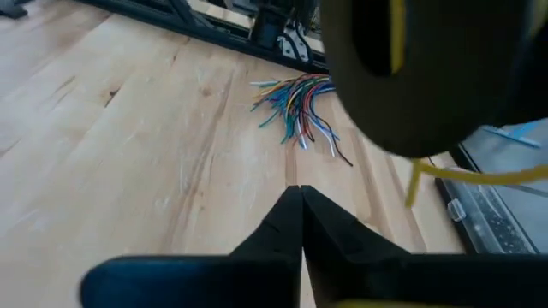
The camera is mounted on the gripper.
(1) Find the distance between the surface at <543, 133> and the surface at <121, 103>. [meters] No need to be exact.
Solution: 3.84
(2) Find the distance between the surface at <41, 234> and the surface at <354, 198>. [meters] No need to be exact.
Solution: 0.30
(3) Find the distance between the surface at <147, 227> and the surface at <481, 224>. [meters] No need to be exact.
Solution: 0.37
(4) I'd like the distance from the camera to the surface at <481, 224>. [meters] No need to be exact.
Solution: 0.33
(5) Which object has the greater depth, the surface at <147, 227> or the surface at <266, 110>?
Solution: surface at <266, 110>
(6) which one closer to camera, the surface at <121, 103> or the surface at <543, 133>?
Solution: surface at <121, 103>
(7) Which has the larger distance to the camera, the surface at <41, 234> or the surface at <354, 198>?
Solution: surface at <354, 198>
